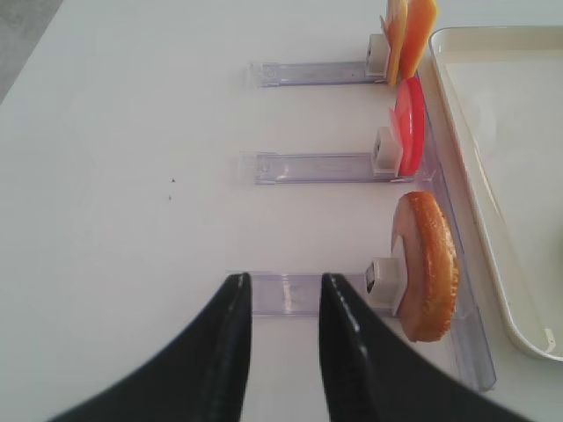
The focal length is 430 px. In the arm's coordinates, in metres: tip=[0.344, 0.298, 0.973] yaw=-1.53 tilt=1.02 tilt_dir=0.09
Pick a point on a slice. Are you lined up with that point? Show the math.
Slice: at (427, 305)
Spot straight below the gripper: (309, 419)
Offset right in the picture ≈ 0.070 m
Offset up in the picture ≈ 0.043 m
Picture right, in the arm's axes = (cos(yaw), sin(yaw)) = (cos(-1.53), sin(-1.53)) = (0.041, -0.999)
Picture up, in the arm's axes = (-sin(yaw), cos(yaw)) = (0.999, 0.041)
Move = offset right × picture right + offset up × picture up = 0.070 × (0.041, -0.999) + 0.043 × (0.999, 0.041) = (0.046, -0.068) m
New position = tip + move = (0.344, 0.298) + (0.046, -0.068) = (0.390, 0.230) m
Length of the move = √(0.046² + (-0.068)²) = 0.082 m
Lined up (within 0.02 m)? 0.082 ≥ 0.02, so no
